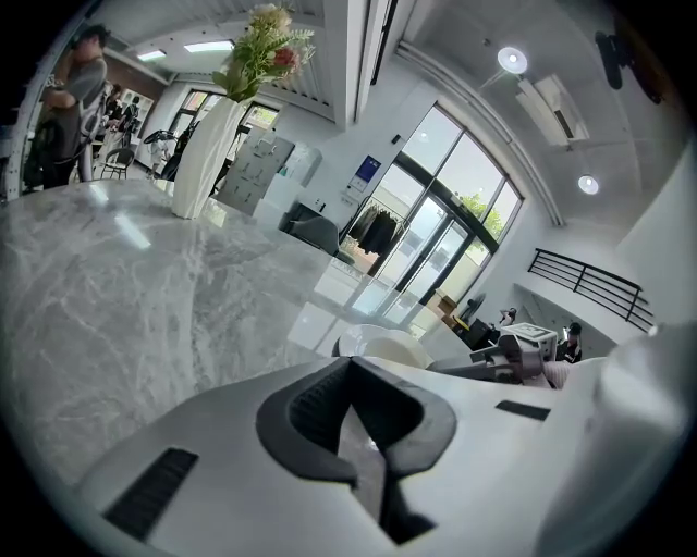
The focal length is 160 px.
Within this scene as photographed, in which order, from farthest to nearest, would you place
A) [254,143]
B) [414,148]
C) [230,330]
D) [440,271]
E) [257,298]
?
[440,271]
[414,148]
[254,143]
[257,298]
[230,330]

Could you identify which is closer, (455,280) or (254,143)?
(254,143)

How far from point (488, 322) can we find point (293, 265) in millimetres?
5615

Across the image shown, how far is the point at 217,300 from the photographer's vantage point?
0.460ft

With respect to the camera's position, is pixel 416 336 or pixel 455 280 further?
pixel 455 280

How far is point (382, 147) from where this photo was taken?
2527mm

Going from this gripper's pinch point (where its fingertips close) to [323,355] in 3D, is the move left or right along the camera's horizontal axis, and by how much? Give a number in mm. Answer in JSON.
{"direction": "left", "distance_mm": 35}

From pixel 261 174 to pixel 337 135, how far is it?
1.51 meters

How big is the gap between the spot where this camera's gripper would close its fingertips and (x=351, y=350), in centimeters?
9.5

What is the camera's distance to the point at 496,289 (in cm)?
354.5

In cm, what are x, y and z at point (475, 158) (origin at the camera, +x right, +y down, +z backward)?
(295.2, -281.3, -275.3)

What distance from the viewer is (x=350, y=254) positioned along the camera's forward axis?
11.342ft

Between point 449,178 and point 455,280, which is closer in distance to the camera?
point 449,178

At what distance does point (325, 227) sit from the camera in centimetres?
150.7

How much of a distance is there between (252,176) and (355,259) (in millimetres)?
2493

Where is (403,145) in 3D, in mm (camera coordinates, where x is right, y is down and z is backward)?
(1040, -2532, -2529)

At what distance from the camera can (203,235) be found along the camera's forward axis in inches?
8.27

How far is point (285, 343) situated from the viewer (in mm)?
153

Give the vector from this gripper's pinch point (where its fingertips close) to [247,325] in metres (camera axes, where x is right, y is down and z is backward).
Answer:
(-0.105, -0.008, -0.032)

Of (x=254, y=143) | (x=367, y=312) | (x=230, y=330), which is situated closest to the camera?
(x=230, y=330)

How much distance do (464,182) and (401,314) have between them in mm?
4189

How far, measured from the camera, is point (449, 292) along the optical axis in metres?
3.85

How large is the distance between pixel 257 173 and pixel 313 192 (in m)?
1.00

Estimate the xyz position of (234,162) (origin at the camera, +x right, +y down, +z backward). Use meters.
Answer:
(-1.918, -1.968, -2.114)

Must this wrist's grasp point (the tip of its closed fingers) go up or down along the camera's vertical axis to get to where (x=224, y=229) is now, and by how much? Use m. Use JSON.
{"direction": "up", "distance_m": 0.152}

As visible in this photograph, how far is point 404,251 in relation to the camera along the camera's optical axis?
3.49 meters

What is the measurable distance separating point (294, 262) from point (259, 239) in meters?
0.10
